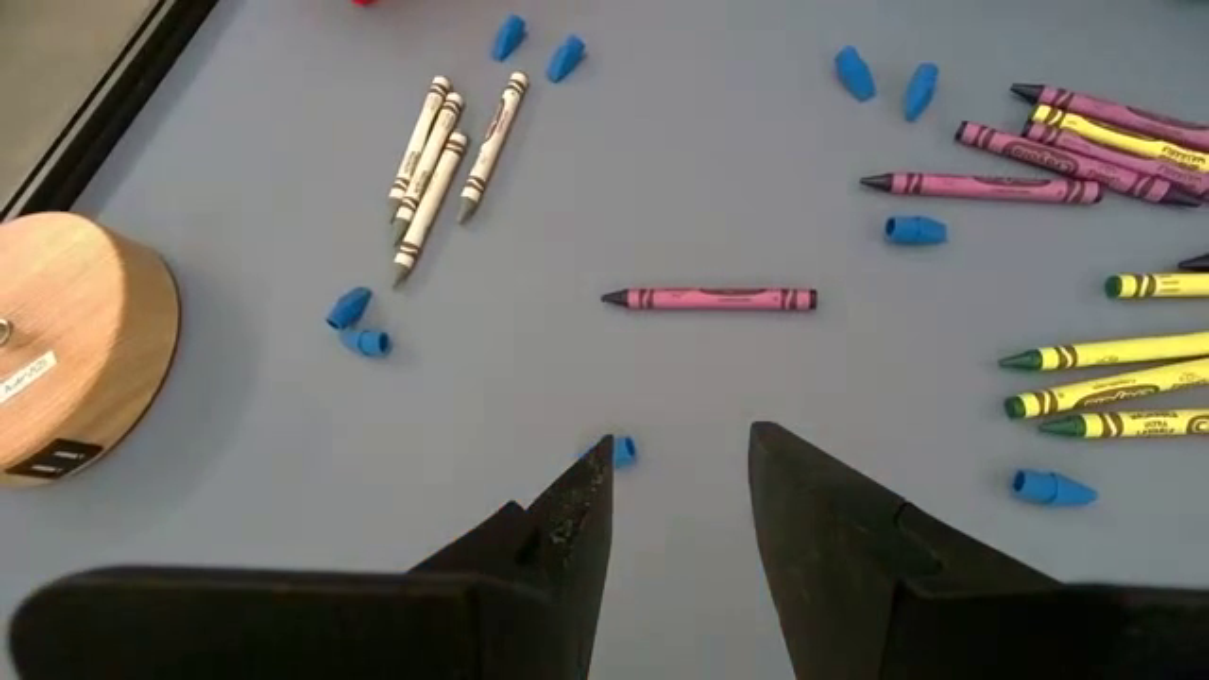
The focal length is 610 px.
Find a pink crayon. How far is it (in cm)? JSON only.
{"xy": [635, 299], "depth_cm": 27.0}
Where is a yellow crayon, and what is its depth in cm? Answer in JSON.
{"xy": [1147, 148], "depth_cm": 24.4}
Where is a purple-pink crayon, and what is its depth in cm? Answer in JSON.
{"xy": [975, 135], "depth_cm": 26.0}
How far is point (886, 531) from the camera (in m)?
0.07
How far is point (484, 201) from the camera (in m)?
0.31
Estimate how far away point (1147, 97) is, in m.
0.26
